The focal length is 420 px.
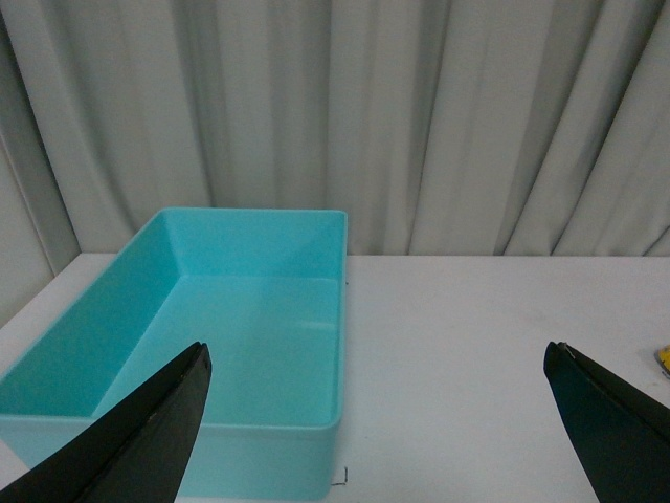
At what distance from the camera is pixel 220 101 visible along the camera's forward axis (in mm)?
513

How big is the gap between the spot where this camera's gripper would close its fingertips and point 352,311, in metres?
0.428

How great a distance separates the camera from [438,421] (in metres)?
0.384

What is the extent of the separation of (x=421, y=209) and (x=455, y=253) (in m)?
0.103

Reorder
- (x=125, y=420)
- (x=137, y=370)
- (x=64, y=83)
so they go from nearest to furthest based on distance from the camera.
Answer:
(x=125, y=420) < (x=137, y=370) < (x=64, y=83)

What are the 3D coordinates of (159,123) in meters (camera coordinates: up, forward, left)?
(0.165, 0.509, 0.214)

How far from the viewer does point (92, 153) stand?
1.771ft

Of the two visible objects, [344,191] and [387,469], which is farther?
[344,191]

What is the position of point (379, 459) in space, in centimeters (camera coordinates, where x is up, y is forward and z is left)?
(-17.0, 35.0, -3.8)

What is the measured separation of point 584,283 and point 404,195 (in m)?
0.288

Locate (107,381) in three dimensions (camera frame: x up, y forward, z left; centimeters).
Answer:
(-12.1, 40.4, 22.1)

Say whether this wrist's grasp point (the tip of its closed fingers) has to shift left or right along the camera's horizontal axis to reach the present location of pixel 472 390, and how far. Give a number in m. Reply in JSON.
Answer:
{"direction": "right", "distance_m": 0.129}

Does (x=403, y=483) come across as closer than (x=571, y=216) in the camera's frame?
Yes

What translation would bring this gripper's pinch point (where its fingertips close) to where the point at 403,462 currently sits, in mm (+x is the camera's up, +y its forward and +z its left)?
(-150, 246, -49)

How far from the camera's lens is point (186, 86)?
19.22 inches

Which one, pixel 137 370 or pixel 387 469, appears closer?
pixel 387 469

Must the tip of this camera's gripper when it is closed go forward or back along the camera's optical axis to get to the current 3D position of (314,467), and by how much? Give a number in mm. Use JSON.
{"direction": "forward", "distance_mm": 183}

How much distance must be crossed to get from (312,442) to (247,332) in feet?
0.777

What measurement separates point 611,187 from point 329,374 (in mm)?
467

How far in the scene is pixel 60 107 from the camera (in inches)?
19.90

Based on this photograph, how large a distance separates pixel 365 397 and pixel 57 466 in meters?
0.367

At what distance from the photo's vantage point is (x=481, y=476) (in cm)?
33.9

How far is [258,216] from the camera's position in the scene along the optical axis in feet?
1.738

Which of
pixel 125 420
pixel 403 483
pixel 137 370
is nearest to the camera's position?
pixel 125 420

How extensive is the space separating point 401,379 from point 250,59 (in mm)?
392

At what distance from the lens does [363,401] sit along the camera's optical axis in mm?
402

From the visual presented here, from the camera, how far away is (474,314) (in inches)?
20.70
